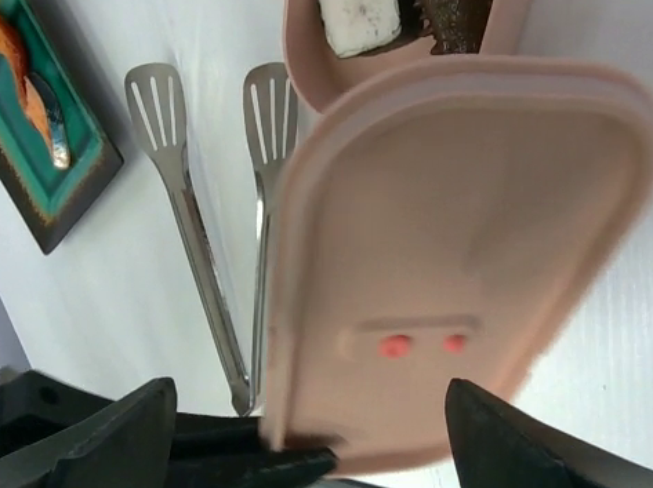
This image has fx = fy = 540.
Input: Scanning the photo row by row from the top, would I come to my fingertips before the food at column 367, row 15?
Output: no
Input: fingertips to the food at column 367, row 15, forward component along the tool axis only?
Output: approximately 181 mm
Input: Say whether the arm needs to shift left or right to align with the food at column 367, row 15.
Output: right
